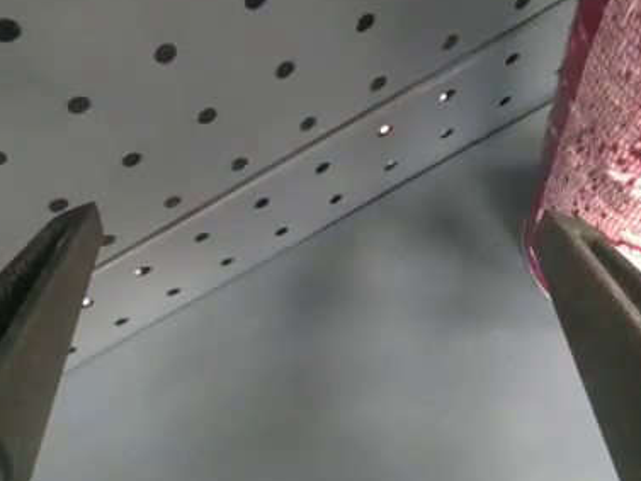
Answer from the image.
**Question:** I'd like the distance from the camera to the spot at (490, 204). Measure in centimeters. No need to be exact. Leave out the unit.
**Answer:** 22

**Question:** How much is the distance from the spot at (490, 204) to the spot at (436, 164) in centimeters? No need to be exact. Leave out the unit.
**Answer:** 3

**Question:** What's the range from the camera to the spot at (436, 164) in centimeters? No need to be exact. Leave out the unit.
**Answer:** 23

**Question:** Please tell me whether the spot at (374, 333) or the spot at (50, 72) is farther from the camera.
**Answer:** spot at (374, 333)

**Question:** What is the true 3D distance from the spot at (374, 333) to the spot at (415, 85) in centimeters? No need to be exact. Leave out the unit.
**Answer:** 9

